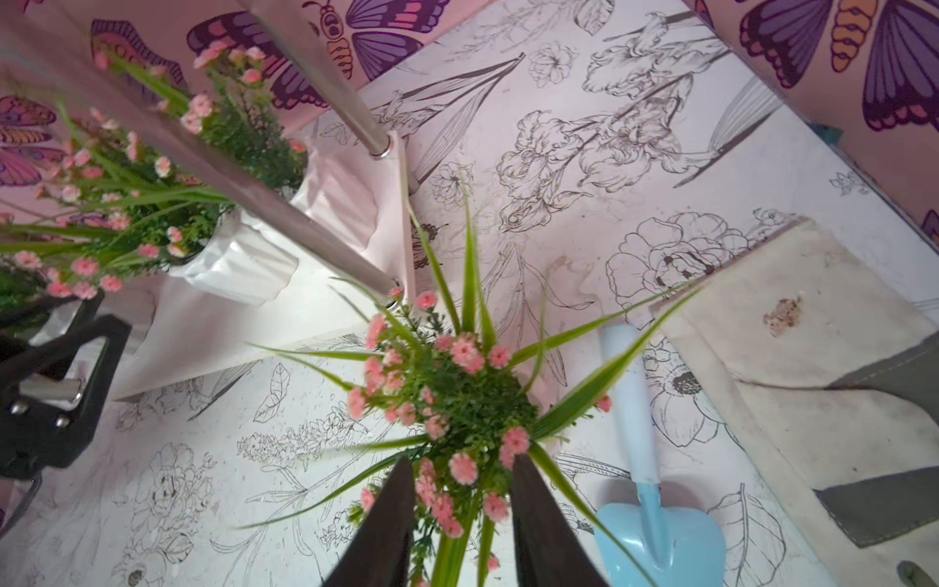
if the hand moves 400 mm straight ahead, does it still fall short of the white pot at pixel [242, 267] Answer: no
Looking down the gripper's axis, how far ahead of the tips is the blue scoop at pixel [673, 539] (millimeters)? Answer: Along the gripper's pointing direction, the blue scoop at pixel [673, 539] lies ahead of the fingertips by 54 mm.
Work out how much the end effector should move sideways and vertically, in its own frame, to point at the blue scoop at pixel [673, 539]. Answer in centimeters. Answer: The sideways and vertical offset from the gripper's axis to the blue scoop at pixel [673, 539] is 12.9 cm to the right and 13.0 cm down.
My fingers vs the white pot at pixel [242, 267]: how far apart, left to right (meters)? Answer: The side-to-side move that centers the gripper on the white pot at pixel [242, 267] is 0.199 m to the left.
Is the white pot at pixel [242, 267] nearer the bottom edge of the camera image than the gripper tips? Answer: No.
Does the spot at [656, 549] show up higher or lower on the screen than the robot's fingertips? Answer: The spot at [656, 549] is lower in the image.
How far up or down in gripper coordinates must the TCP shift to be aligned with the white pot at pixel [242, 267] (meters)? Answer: In the gripper frame, the vertical correction needed to align with the white pot at pixel [242, 267] is 0.030 m down.
